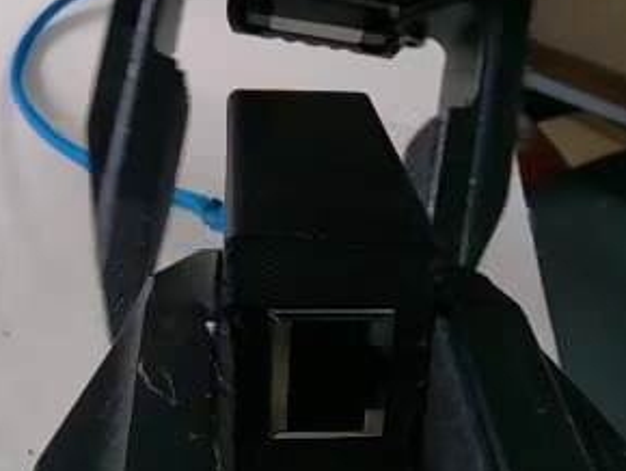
[INFO] the small black box at pixel (318, 338) observed depth: 8.0 cm
[INFO] the surface at (501, 379) observed depth: 7.3 cm
[INFO] the surface at (333, 191) observed depth: 9.1 cm
[INFO] the surface at (538, 389) observed depth: 7.3 cm
[INFO] the surface at (206, 389) observed depth: 7.0 cm
